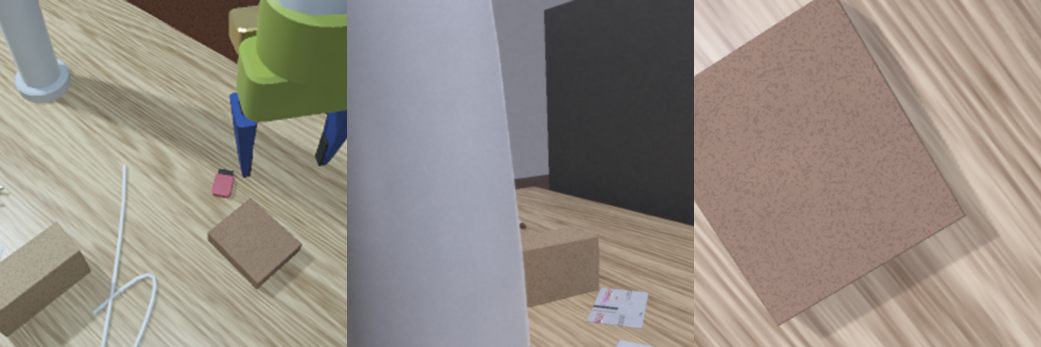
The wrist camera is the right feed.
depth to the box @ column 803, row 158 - 272 millimeters
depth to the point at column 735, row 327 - 305 millimeters
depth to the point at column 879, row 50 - 291 millimeters
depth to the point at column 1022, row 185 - 304 millimeters
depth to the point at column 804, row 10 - 264 millimeters
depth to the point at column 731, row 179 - 272 millimeters
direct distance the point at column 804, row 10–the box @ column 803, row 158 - 49 millimeters
